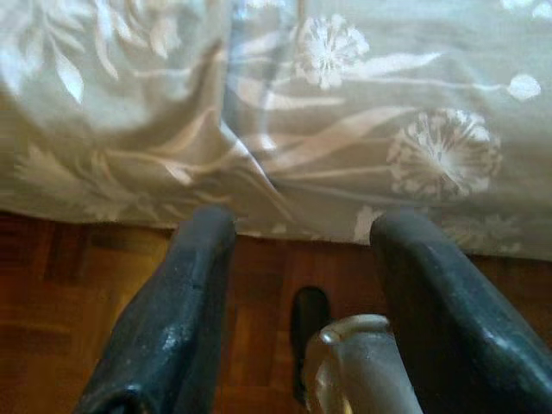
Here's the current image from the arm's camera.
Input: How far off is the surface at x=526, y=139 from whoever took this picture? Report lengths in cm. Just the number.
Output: 24.5
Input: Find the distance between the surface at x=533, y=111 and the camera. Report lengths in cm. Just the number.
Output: 24.3
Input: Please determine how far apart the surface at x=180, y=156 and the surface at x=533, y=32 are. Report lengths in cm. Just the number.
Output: 27.4
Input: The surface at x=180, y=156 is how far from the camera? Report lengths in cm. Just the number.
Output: 25.4
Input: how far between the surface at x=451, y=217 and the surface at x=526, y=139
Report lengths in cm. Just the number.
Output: 8.4
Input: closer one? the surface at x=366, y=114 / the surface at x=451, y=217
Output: surface at x=366, y=114
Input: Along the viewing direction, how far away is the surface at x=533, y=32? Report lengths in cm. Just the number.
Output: 24.9
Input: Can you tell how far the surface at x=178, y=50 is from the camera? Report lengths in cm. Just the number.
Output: 23.8
